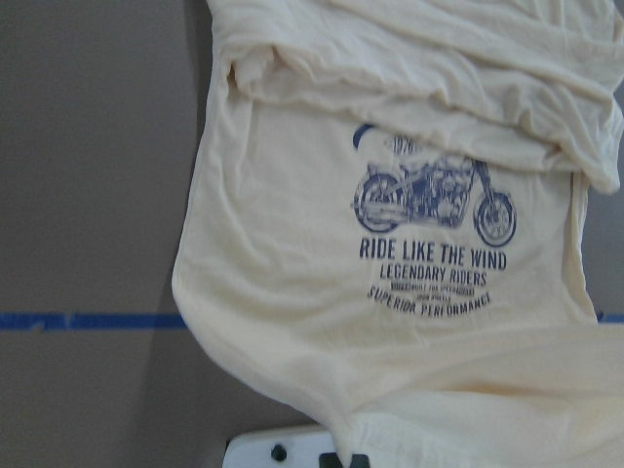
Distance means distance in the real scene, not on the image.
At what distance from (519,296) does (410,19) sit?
10.94 inches

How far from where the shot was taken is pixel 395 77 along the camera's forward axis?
0.371 meters

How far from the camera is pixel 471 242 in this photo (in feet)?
1.388

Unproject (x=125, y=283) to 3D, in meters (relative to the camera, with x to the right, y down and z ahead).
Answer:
(-0.125, 0.031, 0.302)

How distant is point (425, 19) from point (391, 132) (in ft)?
0.327

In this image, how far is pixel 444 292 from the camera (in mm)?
414

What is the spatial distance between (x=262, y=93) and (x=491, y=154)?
0.735 feet

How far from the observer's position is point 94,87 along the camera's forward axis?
0.980 ft

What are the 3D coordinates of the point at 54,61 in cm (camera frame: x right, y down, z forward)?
(-16.6, -11.3, 29.1)

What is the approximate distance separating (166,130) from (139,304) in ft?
0.396

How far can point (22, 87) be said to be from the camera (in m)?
0.284

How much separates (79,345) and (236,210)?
13.5cm

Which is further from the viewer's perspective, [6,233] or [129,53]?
[129,53]

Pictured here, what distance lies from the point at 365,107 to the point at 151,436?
287mm

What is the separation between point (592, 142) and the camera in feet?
1.468

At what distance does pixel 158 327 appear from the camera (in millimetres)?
308

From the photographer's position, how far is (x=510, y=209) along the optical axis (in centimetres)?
43.5

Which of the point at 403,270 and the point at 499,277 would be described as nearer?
the point at 403,270

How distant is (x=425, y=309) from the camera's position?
1.333 feet

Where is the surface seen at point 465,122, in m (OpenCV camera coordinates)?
(0.138, -0.103, 0.409)

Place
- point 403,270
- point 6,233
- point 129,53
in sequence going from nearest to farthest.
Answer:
1. point 6,233
2. point 129,53
3. point 403,270

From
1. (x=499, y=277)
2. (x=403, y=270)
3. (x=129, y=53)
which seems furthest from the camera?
(x=499, y=277)

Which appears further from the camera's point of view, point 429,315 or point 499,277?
point 499,277
